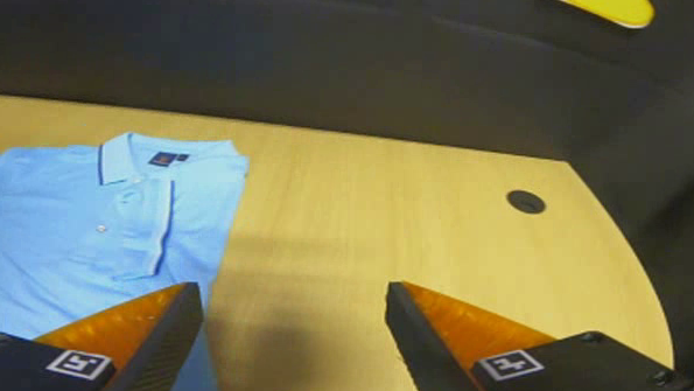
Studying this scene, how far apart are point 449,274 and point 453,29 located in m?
0.310

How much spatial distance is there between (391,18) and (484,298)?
35.7cm

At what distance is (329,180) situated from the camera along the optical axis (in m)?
0.438

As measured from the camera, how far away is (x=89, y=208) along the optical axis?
0.305 meters

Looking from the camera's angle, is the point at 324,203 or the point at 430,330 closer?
the point at 430,330

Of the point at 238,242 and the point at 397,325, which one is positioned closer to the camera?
the point at 397,325

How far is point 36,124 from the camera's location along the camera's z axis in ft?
1.317

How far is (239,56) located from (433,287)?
0.387 m

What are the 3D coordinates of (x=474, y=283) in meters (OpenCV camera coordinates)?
(0.134, 0.104, 0.336)

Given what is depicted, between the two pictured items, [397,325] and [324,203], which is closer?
[397,325]

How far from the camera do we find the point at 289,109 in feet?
1.613

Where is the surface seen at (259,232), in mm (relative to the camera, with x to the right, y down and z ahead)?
(-86, 43, 344)

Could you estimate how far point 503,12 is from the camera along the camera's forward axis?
328 mm

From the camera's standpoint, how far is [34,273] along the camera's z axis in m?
0.218

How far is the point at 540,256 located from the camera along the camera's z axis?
0.380 m

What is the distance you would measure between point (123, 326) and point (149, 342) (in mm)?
17

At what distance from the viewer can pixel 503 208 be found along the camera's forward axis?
0.451 m
